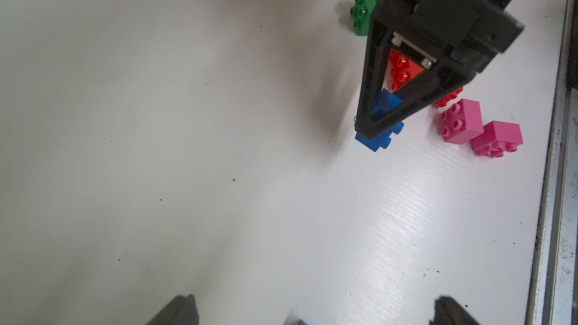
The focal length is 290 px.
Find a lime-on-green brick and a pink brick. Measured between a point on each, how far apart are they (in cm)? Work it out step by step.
Lime-on-green brick: at (357, 14), depth ≈ 30.4 cm
Pink brick: at (460, 120), depth ≈ 27.6 cm
Offset in the image plane ≈ 14.3 cm
Depth offset = 30.4 − 27.6 = 2.8 cm
Distance = √(offset in the image plane² + depth offset²) = √(14.3² + 2.8²) = 14.6 cm
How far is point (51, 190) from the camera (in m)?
0.204
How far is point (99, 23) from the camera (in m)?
0.252
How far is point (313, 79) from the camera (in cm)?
28.4
